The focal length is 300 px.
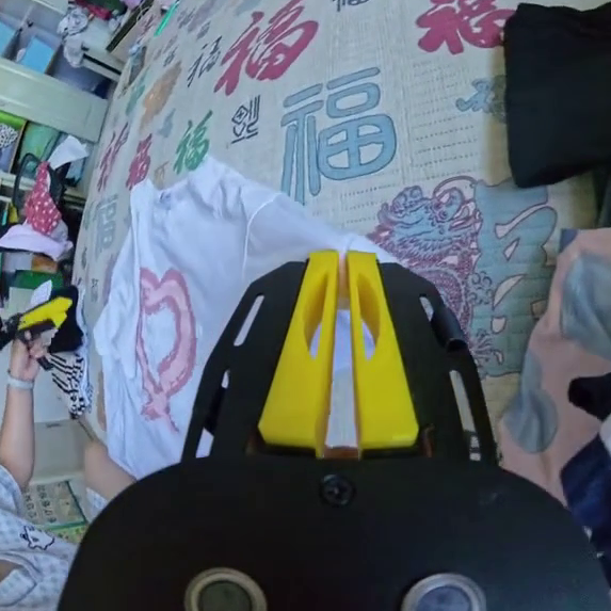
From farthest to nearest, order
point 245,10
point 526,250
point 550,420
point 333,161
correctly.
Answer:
point 245,10
point 333,161
point 526,250
point 550,420

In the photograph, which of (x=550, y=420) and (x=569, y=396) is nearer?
(x=569, y=396)

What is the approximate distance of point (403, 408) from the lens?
0.214 ft

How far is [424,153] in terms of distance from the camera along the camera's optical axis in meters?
0.224

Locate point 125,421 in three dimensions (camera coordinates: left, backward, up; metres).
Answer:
(0.395, -0.580, -0.261)

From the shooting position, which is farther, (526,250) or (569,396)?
(526,250)

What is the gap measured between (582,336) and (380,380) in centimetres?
15.3

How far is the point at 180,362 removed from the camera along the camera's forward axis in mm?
419

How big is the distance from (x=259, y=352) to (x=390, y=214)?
206 millimetres

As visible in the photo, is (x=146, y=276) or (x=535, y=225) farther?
(x=146, y=276)

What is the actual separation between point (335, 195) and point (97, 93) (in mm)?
3029

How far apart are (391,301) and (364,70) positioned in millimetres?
302

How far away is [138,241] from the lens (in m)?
0.502

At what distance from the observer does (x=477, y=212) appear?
20.4cm

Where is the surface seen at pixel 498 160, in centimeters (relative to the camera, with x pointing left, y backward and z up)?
(-15.5, -18.9, 11.4)

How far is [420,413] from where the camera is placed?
0.210ft

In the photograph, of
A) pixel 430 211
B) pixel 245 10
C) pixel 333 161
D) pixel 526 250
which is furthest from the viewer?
pixel 245 10

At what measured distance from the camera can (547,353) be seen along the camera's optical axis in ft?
0.511

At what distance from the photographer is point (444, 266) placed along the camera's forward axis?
8.71 inches

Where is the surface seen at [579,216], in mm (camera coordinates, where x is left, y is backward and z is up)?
(-207, -159, 60)

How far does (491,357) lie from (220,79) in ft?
1.800

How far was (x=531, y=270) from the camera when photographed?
0.183 metres

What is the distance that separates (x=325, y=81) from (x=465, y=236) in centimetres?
23.9
